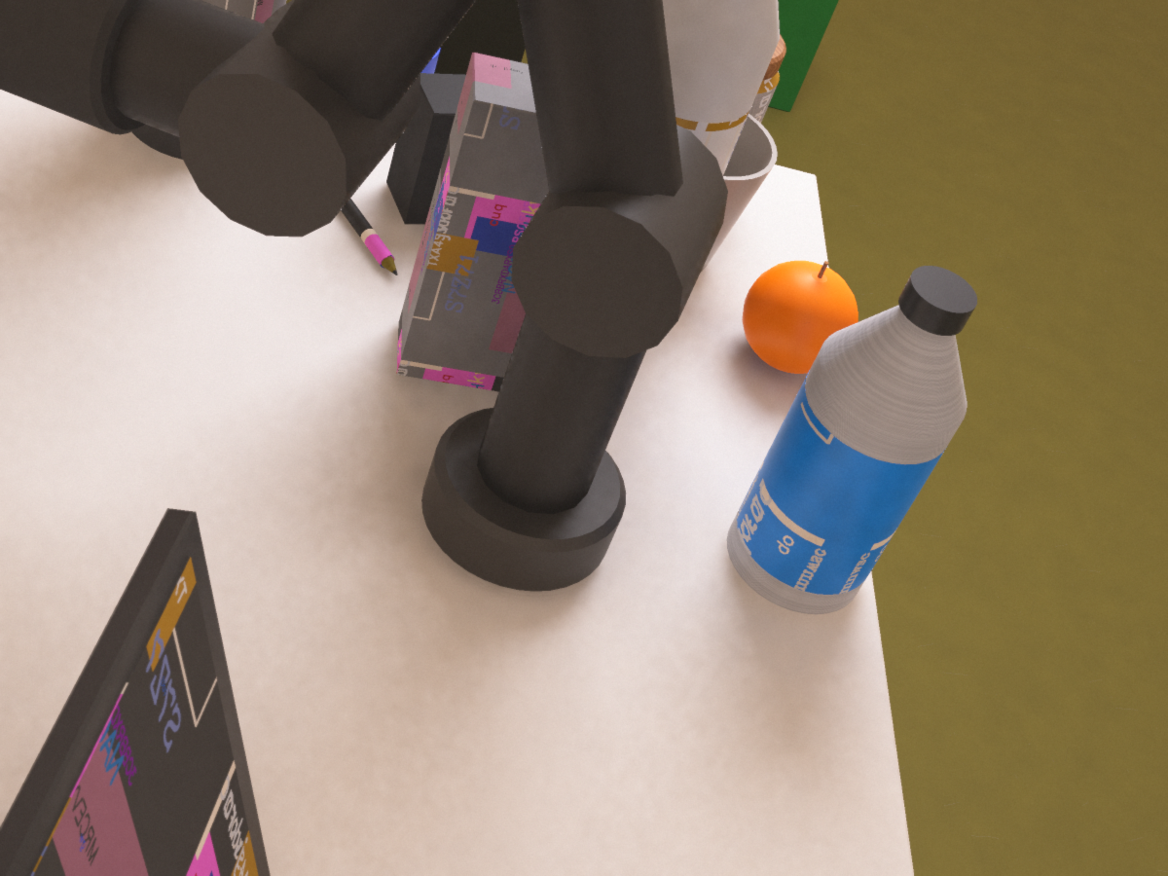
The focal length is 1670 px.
[request] Need depth of the bottle at x=856, y=449 from the camera.
[reply] 72.0 centimeters or so.
[request] Need the closer of the point at x=863, y=434 and the point at x=989, y=585 to the camera.
[reply] The point at x=863, y=434, I think.
[request] Which is closer: the point at x=65, y=860, the point at x=589, y=447?
[reply] The point at x=65, y=860.
[request] Depth estimate for the point at x=664, y=655, please.
[reply] Close to 74.8 centimeters.
[request] does the point at x=35, y=624 sit further than 30 centimeters away from the lens
[reply] Yes
[request] Give the depth of the point at x=684, y=16 relative to the camera.
[reply] Somewhere near 75.7 centimeters.
[request] How much distance lies between the bottle at x=856, y=449 and the point at x=35, y=624, point to point?
[reply] Estimated: 34.8 centimeters.
